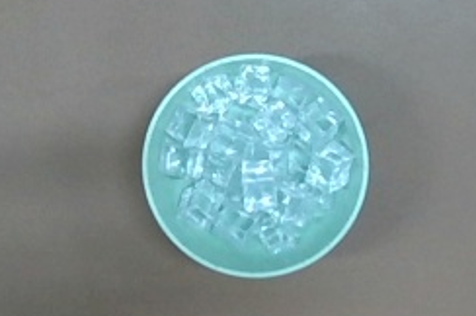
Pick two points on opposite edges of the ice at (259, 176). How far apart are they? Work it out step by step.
True span ≈ 3.9 cm
Edges: (259, 147), (259, 209)
Apparent span = 209 - 147 = 62 px
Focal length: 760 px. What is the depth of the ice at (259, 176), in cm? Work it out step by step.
Distance from the camera = focal length × true span / apparent span = 760 × 3.9 / 62 = 47.8 cm
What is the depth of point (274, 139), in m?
0.46
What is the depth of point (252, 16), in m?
0.47
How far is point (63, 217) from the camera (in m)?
0.51
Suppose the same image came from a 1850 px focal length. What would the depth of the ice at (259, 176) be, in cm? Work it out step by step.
Distance from the camera = focal length × true span / apparent span = 1850 × 3.9 / 62 = 116.4 cm
